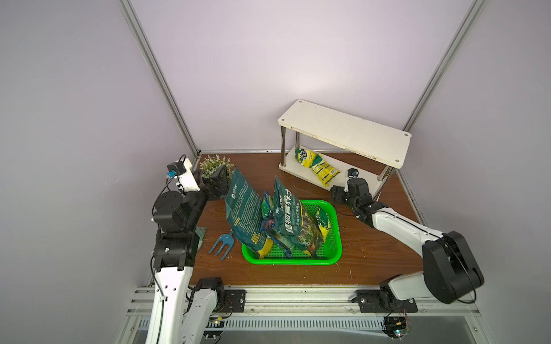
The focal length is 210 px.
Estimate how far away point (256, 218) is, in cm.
76.9
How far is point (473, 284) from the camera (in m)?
0.433
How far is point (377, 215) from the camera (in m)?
0.611
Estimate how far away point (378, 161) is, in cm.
73.7
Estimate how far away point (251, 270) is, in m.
0.822
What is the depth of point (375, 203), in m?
0.685
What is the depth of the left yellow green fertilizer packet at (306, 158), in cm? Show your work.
Real size ≈ 13.0 cm
Endpoints: (294, 154), (319, 161)
Size in the image = √((319 - 294)² + (161 - 154)²) = 26 px
Depth = focal length × real size / size in the image = 210 × 13.0 / 26 = 105.0 cm
